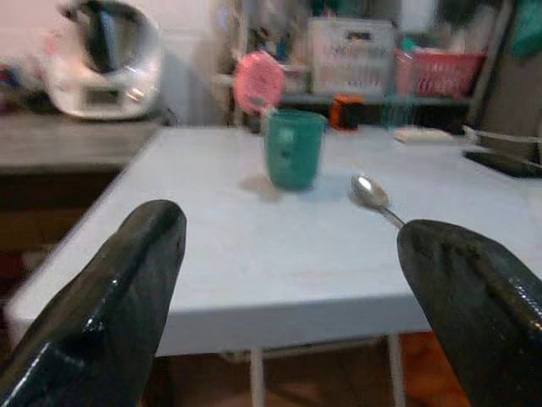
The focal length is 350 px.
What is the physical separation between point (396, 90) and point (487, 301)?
0.972 m

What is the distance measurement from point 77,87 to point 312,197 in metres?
0.805

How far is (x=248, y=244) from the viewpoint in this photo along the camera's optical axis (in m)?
0.318

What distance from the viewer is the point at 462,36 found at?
3.247ft

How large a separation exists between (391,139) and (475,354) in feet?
2.633

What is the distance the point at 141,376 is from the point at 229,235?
261mm

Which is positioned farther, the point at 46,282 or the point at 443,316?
the point at 46,282

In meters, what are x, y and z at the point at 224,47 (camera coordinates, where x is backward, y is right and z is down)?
(-1.048, -0.145, -0.475)

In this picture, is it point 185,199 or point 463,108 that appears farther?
point 463,108

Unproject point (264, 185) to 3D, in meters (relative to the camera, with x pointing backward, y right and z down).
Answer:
(-0.474, -0.010, -0.024)

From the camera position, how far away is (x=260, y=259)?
0.296 m

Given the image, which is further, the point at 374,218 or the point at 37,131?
the point at 37,131

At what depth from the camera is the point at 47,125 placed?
86.8 centimetres

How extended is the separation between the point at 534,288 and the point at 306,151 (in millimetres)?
370

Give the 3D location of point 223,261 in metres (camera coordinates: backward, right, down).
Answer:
(-0.290, -0.041, 0.050)

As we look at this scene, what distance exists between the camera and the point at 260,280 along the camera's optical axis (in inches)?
10.52

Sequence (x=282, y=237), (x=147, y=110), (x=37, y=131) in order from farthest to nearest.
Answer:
(x=147, y=110) > (x=37, y=131) > (x=282, y=237)

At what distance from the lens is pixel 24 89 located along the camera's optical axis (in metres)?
1.082

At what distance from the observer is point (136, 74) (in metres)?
0.945

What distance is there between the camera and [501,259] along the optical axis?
7.0cm

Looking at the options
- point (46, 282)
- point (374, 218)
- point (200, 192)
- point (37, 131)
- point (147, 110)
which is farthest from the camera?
point (147, 110)

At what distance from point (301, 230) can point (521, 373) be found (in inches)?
11.38

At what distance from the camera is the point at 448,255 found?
0.263 feet
